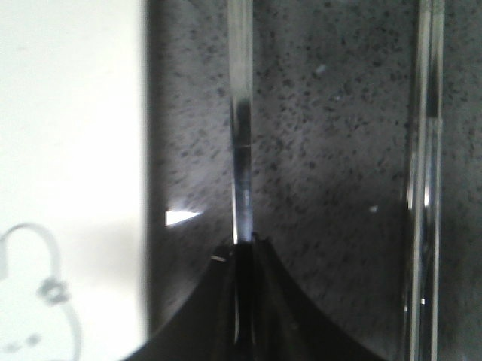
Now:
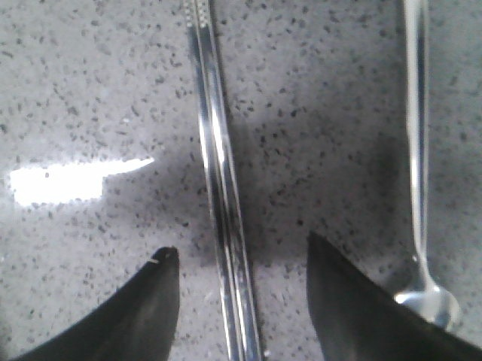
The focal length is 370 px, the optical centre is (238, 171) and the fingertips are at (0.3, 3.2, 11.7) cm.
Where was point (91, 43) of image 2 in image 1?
[320, 22]
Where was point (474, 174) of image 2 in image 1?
out of view
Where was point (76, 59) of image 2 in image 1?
[302, 36]
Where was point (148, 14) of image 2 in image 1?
[379, 1]
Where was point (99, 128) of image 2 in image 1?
[309, 102]
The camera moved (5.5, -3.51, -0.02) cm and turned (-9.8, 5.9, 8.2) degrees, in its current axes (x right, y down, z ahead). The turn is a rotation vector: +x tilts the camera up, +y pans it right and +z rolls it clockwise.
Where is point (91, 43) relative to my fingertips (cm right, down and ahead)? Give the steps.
Match in image 1: (320, 22)
Lens distortion: small
Without the rotation = (320, 22) rotated by (9.8, -5.9, -8.2) degrees = (258, -63)
Disparity in x = 258 - 91 = 167 px
Pixels from centre = 258 - 238 = 20 px
Depth = (focal length * move right - pixels from centre * move ahead) / disparity = (370 * 5.5 - 20 * (-0.02)) / 167 = (2035 - (-0.4)) / 167 = 2035.4 / 167 = 12.2 cm
Right of the camera = (x - centre x) * depth / focal length = (91 - 238) * 12.2 / 370 = -4.8 cm
Down from the camera = (y - centre y) * depth / focal length = (43 - 171) * 12.2 / 370 = -4.2 cm
Offset = (right, down, depth) - fingertips = (-4.8, -4.2, 12.2) - (0.3, 3.2, 11.7) = (-5.1, -7.4, 0.5) cm
Between the fingers? no
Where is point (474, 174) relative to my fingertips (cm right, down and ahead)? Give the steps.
Match in image 1: out of view, so can't triangulate
Depth by eye ≈ 14.1 cm
Right of the camera = (x - centre x) * depth / focal length = (474 - 238) * 14.1 / 370 = 9.0 cm
Down from the camera = (y - centre y) * depth / focal length = (174 - 171) * 14.1 / 370 = 0.1 cm
Offset = (right, down, depth) - fingertips = (9.0, 0.1, 14.1) - (0.3, 3.2, 11.7) = (8.7, -3.1, 2.4) cm
Between the fingers? no
